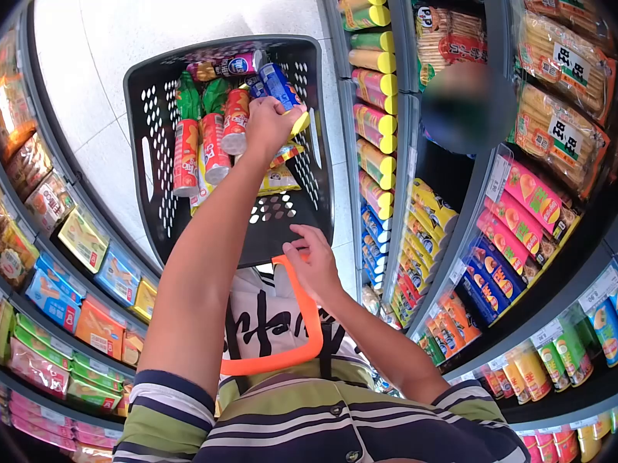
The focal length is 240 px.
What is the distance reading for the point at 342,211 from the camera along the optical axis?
1.382 m

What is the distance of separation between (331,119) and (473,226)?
2.481 feet

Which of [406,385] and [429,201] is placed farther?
[429,201]

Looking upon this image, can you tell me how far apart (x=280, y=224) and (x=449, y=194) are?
1.141 meters

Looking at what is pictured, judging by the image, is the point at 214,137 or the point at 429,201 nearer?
the point at 214,137

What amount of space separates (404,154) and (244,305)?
0.631 metres

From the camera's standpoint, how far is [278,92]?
0.453 metres

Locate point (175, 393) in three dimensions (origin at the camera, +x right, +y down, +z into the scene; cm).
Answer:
(-10.9, 13.1, 13.6)

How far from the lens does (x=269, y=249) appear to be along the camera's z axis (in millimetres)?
532

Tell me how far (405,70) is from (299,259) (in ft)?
1.793

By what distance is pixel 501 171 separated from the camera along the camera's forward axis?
0.334 meters

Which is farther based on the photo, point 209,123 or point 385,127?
point 385,127

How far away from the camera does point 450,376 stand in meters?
0.646

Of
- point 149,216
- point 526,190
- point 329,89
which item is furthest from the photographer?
point 329,89

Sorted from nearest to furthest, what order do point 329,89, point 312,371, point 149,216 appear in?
1. point 149,216
2. point 312,371
3. point 329,89

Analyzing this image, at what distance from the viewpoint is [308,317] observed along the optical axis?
43.9 cm

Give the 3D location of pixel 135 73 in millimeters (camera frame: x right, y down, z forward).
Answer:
(-321, -293, 273)

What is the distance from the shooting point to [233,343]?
48.7cm

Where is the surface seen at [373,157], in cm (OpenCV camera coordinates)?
(23.8, -27.3, 82.9)

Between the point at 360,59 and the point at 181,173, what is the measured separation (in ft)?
2.152

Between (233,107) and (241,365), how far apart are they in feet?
1.951

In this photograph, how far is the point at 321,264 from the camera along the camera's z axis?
0.398 metres

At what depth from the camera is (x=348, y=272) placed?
1816 millimetres
